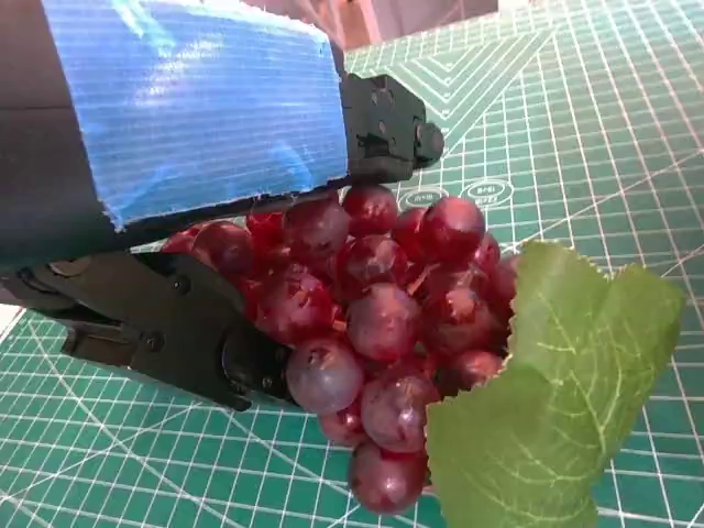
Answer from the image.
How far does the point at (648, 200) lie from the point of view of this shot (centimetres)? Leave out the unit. 14.9
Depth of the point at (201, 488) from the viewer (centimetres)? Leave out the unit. 13.0
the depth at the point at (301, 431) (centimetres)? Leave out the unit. 13.3
